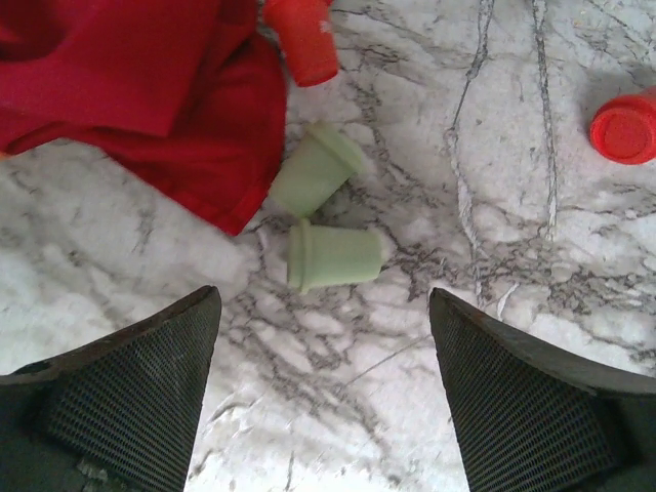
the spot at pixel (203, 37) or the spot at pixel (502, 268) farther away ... spot at pixel (502, 268)
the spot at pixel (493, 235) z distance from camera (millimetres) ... 217
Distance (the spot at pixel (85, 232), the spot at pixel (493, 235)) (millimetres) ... 220
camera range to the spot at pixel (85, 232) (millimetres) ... 213
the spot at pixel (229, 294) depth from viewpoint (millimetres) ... 213
